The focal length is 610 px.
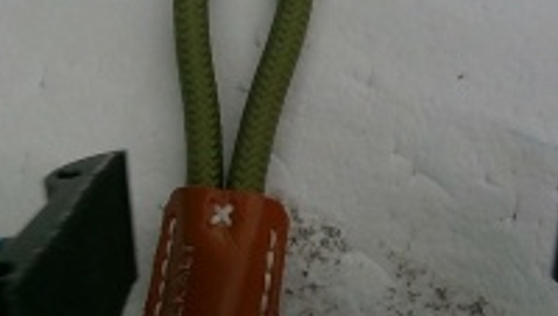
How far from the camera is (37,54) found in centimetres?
13.2

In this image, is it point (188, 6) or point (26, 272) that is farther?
point (188, 6)

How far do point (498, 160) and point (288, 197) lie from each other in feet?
0.135

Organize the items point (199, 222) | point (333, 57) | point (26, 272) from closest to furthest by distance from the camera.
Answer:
point (26, 272) < point (199, 222) < point (333, 57)

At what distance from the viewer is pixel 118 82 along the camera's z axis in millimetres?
128

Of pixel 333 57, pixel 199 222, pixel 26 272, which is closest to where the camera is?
pixel 26 272

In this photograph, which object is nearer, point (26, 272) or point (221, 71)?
point (26, 272)

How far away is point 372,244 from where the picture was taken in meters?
0.115

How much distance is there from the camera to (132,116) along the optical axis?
4.96 inches

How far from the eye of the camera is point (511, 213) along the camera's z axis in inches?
4.52

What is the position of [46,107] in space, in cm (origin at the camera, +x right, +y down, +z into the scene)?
(-4.9, -1.1, 12.8)

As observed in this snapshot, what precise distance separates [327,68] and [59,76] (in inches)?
2.25

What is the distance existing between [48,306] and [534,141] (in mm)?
93

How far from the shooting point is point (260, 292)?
10.5 cm

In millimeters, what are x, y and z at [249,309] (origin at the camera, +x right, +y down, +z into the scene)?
(-5, 26, 104)

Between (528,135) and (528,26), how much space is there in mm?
23

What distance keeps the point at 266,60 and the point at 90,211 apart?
52 mm

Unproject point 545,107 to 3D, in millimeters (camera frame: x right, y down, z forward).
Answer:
(53, -10, 120)

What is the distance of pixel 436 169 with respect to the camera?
0.118m

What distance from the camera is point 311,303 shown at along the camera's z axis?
114 mm

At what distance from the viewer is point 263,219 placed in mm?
108
